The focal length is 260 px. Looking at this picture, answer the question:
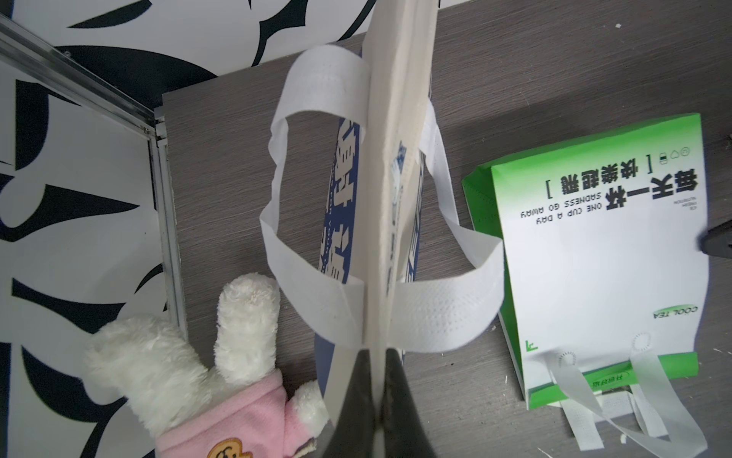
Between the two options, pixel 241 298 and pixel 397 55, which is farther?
pixel 241 298

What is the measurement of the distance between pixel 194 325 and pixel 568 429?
1.592 feet

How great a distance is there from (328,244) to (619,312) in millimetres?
317

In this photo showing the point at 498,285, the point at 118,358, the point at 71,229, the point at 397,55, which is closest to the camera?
the point at 397,55

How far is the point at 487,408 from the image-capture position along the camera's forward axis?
31.0cm

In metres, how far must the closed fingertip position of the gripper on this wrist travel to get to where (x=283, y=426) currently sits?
0.253

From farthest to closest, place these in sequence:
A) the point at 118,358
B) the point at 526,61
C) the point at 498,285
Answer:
1. the point at 526,61
2. the point at 118,358
3. the point at 498,285

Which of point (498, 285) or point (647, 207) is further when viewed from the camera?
point (647, 207)

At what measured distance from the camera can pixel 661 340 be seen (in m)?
0.275

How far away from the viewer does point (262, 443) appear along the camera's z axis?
258mm

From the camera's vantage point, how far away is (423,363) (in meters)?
0.323

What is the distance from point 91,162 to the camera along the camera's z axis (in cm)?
35.1

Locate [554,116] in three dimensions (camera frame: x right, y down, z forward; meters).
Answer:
(0.255, -0.137, 0.361)

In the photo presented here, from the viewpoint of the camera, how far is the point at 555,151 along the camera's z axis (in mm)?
246

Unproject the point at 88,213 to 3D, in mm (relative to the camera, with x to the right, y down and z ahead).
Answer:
(-372, -7, 335)

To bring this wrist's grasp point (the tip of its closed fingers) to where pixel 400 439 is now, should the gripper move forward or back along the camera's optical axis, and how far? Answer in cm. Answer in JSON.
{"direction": "back", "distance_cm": 3.6}

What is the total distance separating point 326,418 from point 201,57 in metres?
0.485

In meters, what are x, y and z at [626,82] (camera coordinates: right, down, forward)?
(0.359, -0.182, 0.362)

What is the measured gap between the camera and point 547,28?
1.263 ft

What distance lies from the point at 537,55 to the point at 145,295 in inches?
26.32

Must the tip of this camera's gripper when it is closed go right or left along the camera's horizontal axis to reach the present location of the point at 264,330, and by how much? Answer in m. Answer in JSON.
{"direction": "left", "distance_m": 0.118}

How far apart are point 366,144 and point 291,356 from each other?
1.064 feet

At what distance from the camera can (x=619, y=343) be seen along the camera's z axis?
0.906ft

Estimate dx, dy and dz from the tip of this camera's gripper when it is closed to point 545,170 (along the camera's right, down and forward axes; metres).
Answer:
(0.166, -0.095, 0.152)

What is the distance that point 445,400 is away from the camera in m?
0.315

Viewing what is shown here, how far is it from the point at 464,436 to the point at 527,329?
0.150 meters

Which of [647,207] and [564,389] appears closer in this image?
[647,207]
